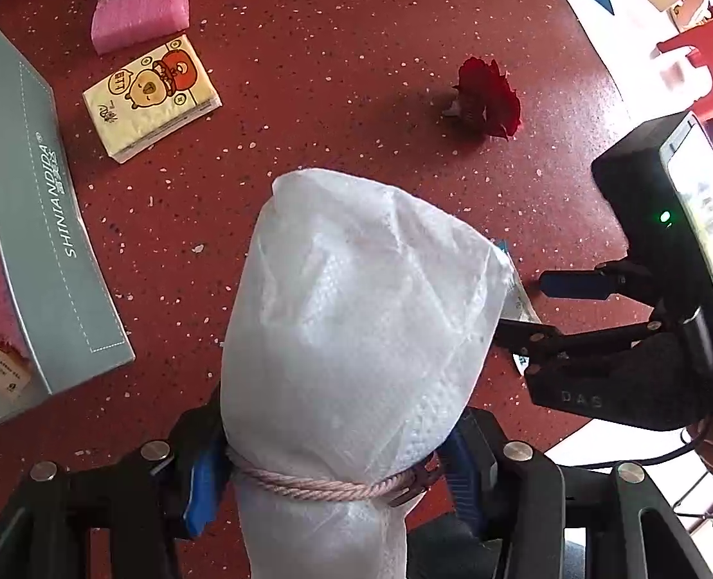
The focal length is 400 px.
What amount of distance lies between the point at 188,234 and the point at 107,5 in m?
0.184

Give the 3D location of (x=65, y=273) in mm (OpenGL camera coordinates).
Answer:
(-140, 6, -154)

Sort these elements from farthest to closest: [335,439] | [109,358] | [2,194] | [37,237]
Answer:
[109,358], [37,237], [2,194], [335,439]

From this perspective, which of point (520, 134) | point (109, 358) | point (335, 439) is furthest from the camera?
point (520, 134)

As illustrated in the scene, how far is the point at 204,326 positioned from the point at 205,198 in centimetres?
7.3

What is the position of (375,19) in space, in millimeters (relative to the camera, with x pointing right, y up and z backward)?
(16, 195, -239)

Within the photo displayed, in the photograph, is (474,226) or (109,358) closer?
(109,358)

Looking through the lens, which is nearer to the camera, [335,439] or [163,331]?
[335,439]

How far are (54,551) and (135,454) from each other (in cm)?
3.2

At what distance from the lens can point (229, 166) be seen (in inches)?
8.53

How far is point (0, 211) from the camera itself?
108 mm

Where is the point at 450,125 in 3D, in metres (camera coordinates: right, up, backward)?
(0.064, 0.110, -0.246)

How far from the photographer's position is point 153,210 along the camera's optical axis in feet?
0.677

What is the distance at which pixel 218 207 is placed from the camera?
21.5 cm

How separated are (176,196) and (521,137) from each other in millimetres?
239

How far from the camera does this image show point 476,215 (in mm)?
247

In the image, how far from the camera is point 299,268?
0.072 m

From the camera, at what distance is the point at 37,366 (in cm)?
10.7

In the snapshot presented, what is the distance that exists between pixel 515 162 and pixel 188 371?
254 millimetres

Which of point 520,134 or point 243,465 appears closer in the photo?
point 243,465

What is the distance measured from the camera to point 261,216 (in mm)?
82

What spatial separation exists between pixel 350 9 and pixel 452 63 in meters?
0.085

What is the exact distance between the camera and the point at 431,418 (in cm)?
7.6
